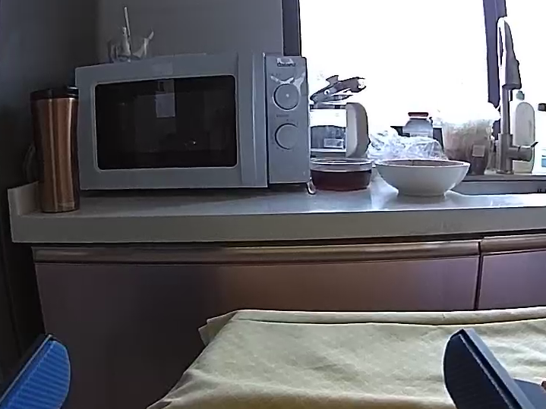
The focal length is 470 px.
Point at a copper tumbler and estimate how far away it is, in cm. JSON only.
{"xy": [54, 109], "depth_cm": 68.3}
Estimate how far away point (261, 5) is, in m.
1.159
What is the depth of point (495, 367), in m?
0.086
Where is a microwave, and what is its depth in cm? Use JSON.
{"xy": [194, 119], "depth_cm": 82.8}
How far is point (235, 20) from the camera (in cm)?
116.2
